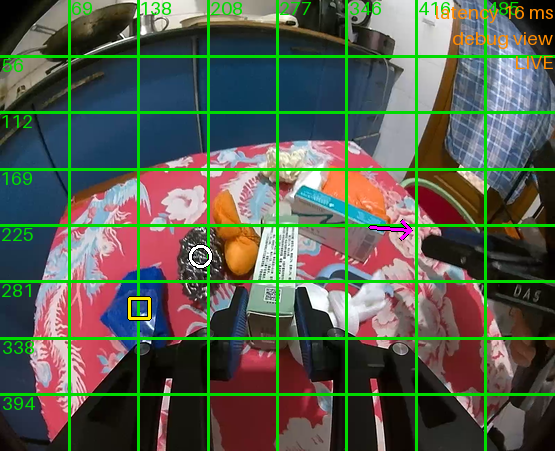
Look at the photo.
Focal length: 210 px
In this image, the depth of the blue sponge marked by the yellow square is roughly 13cm.
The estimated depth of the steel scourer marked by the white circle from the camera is 16cm.
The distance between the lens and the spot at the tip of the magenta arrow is 24cm.
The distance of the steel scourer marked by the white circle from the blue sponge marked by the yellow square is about 6cm.
